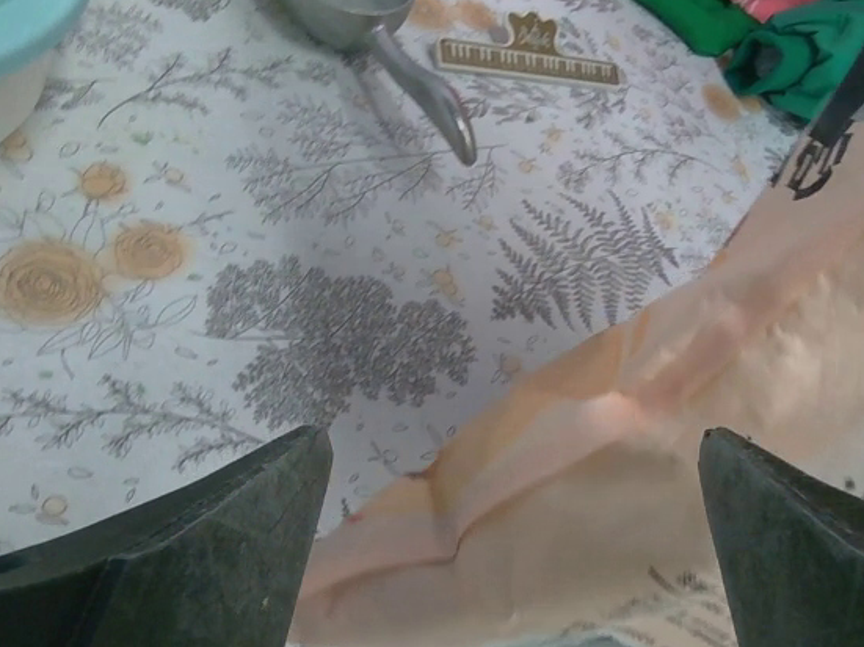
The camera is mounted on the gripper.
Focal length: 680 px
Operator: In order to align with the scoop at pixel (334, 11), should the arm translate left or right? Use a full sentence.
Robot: Horizontally, the scoop at pixel (334, 11) is offset from the gripper to the left.
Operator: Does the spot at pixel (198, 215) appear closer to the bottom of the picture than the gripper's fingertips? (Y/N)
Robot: N.
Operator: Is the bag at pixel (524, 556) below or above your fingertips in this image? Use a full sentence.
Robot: In the image, the bag at pixel (524, 556) is below the fingertips.
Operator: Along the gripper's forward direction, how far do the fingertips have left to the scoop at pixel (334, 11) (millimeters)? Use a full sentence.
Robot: To be level with the scoop at pixel (334, 11), the gripper must still advance 296 mm.
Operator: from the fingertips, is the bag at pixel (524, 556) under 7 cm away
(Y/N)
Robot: Y.
